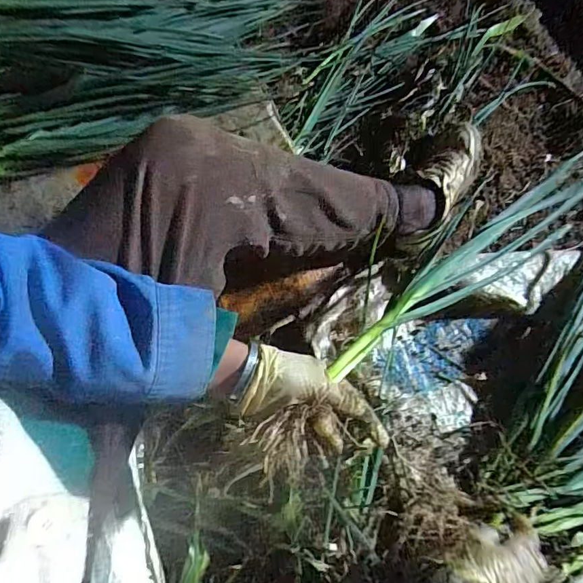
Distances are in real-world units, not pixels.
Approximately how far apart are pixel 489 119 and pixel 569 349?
1.479 ft

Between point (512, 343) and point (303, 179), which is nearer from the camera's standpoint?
point (303, 179)

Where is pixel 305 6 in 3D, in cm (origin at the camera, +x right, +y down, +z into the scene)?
(2.8, -59.9, 92.5)

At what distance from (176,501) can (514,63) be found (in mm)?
1013

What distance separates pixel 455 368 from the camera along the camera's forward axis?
2.311 feet

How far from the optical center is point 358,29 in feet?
2.98

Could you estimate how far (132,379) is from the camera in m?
0.37

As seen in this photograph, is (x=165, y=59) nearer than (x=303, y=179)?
No

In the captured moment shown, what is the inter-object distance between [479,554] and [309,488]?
0.23 m

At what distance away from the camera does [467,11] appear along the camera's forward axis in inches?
37.33

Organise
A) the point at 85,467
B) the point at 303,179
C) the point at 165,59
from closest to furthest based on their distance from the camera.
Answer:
the point at 85,467 < the point at 303,179 < the point at 165,59

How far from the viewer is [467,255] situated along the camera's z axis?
0.55m

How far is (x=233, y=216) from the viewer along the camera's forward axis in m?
0.47

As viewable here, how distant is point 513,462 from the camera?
24.00 inches

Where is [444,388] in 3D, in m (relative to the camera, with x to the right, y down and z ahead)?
(0.231, 0.146, 0.682)

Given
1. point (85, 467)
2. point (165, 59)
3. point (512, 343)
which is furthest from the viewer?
point (165, 59)

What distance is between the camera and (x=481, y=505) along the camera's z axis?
0.58 meters

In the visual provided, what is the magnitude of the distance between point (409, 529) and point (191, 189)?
0.48m

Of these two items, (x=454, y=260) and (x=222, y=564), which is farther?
(x=222, y=564)

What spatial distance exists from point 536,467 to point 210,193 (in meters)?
0.54

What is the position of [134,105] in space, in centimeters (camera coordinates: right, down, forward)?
(-26.5, -31.4, 76.5)

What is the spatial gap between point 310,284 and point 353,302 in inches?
3.07

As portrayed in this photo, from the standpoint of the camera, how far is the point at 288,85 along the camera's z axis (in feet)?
2.75
